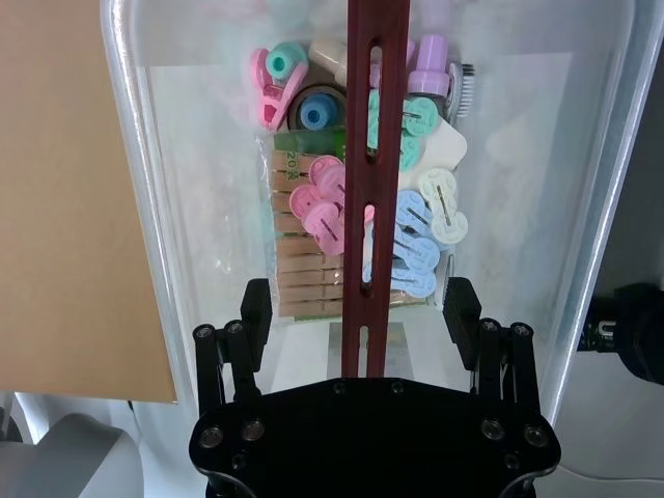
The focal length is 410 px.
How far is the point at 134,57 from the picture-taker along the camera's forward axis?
15.7cm

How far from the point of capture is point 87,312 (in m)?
0.44

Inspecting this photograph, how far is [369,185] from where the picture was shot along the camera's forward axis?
0.483ft

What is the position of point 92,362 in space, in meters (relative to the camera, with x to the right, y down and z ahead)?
(-0.273, 0.130, 0.464)

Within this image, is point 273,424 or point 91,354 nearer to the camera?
point 273,424

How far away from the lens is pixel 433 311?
1.066 ft

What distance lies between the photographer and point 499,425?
0.11m

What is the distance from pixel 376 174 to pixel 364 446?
0.291ft

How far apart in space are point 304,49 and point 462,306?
0.18 meters

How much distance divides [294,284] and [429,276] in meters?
0.09

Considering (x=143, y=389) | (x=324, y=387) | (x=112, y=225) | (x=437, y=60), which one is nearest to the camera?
(x=324, y=387)

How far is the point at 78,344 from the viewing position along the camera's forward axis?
0.45 m

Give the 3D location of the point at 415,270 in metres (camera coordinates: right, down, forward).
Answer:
(0.056, 0.013, 0.267)

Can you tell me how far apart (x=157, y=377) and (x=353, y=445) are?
426 millimetres

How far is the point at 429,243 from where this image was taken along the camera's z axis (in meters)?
0.26

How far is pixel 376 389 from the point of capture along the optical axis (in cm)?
12.0

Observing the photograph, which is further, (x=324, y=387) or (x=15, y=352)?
(x=15, y=352)
